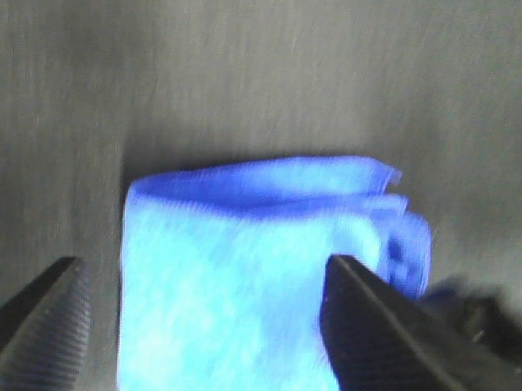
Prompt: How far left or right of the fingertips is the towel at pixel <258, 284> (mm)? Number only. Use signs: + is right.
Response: 28

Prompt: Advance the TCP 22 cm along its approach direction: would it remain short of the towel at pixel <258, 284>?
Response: No

